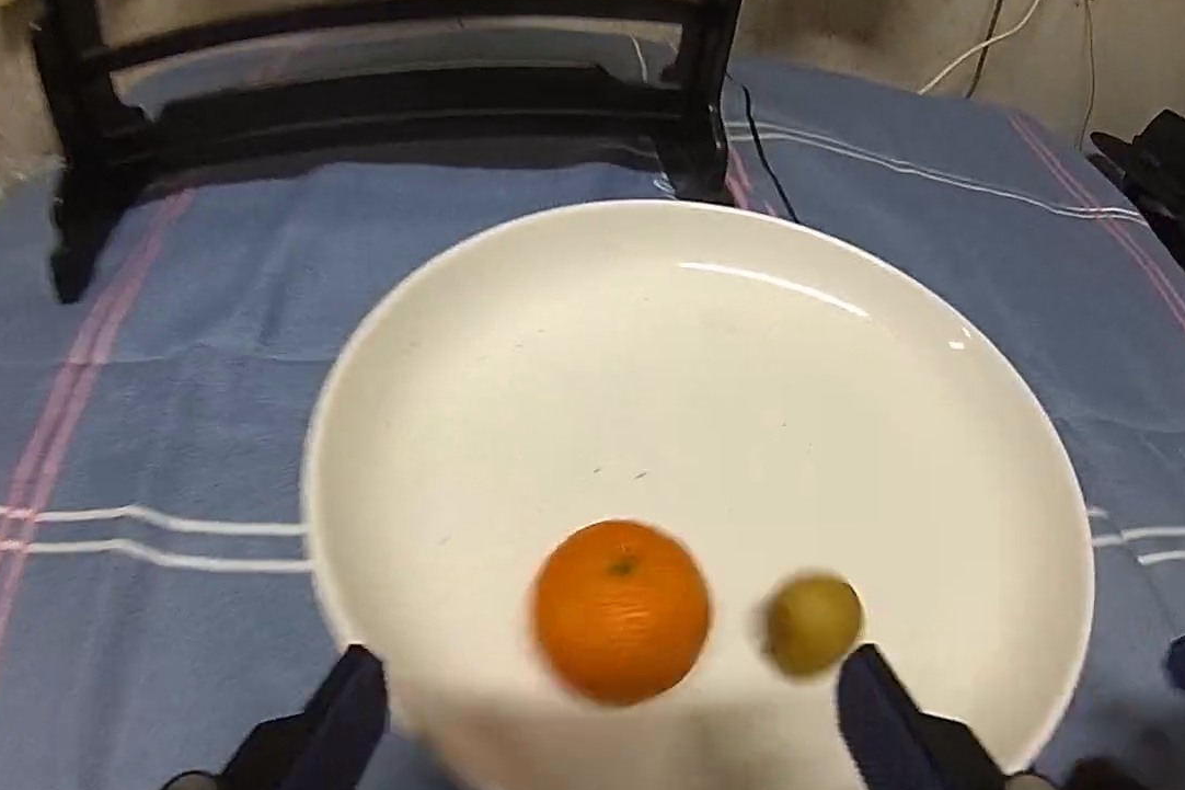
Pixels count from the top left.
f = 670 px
With x increasing to the right across the image, is the x-coordinate of the green-yellow fruit @ (817, 611) greater than that of the orange @ (622, 607)? -> yes
If a laser pointer's dot moved from the orange @ (622, 607) to the green-yellow fruit @ (817, 611) on a screen displaying this picture, would it travel left or right? -> right
If a lidar swept both from the same distance, which of the green-yellow fruit @ (817, 611) or the white oval plate @ (726, 379) would it hit with more beams? -> the white oval plate
Which one would leave more free room on a small plate if set down on it, the orange @ (622, 607) or the white oval plate @ (726, 379)? -> the orange
